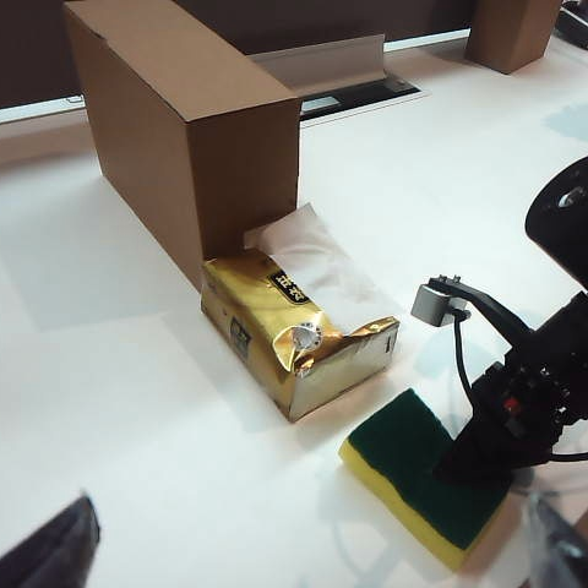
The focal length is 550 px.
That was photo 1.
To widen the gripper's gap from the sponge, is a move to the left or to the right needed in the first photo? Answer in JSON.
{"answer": "left"}

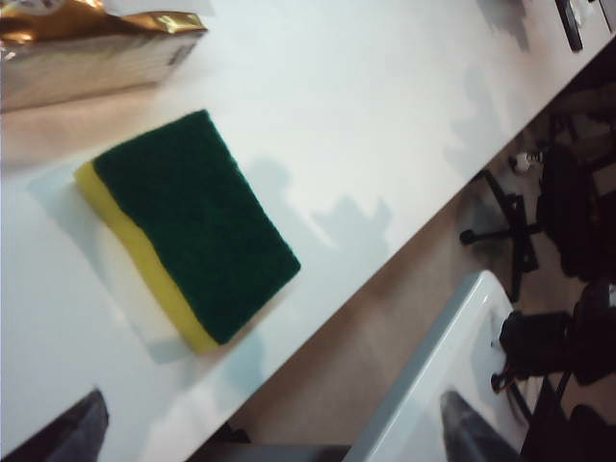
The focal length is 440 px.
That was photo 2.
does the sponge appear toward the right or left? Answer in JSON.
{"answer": "left"}

